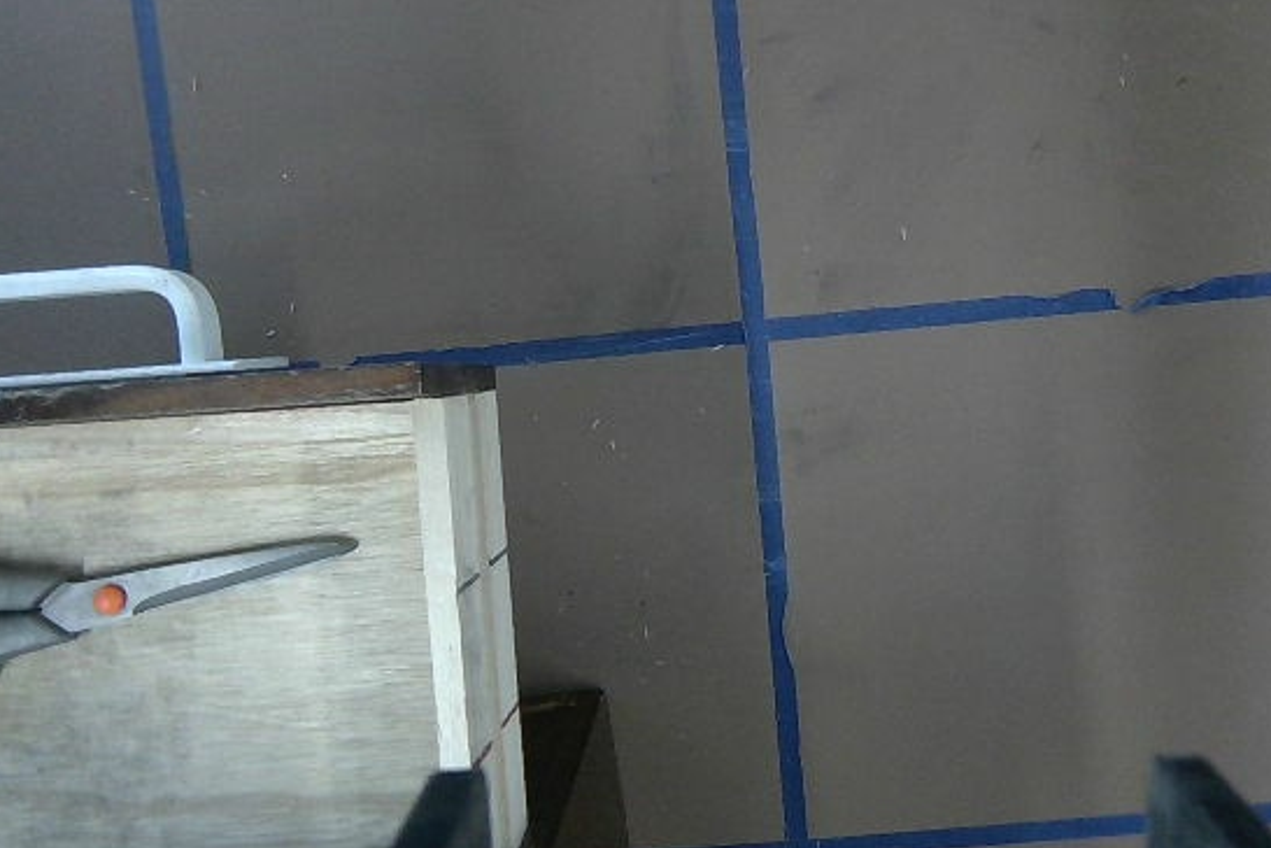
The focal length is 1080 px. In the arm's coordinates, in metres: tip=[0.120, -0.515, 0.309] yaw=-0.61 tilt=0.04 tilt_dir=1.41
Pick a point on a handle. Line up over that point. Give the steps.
Handle: at (192, 301)
Where the gripper would land: (776, 474)
Error right in the picture ≈ -0.174 m
Error up in the picture ≈ 0.077 m
Picture right, in the arm's axes = (cos(yaw), sin(yaw)) = (cos(-0.61), sin(-0.61)) = (0.820, -0.573)
Picture up, in the arm's axes = (-sin(yaw), cos(yaw)) = (0.573, 0.820)
Move = error right × picture right + error up × picture up = -0.174 × (0.820, -0.573) + 0.077 × (0.573, 0.820) = (-0.099, 0.163) m
Goal = tip + move = (0.120, -0.515) + (-0.099, 0.163) = (0.021, -0.352) m
Length of the move = √((-0.099)² + 0.163²) = 0.191 m
Lined up to begin with (within 0.02 m)? 0.191 ≥ 0.02, so no
